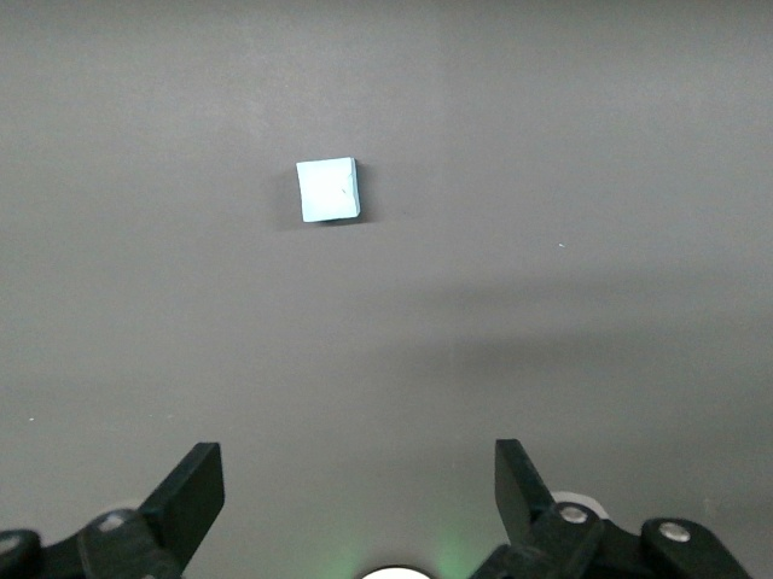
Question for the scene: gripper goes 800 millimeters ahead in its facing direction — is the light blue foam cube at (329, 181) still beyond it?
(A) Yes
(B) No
B
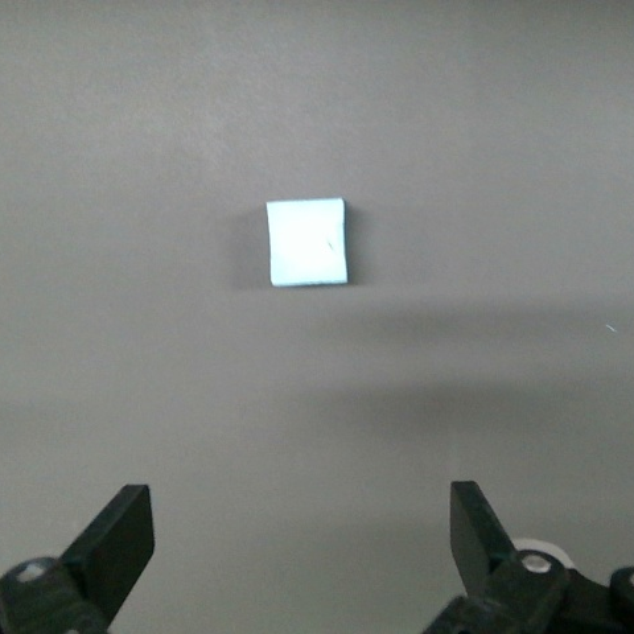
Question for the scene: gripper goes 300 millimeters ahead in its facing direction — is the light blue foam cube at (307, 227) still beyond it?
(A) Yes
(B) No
B
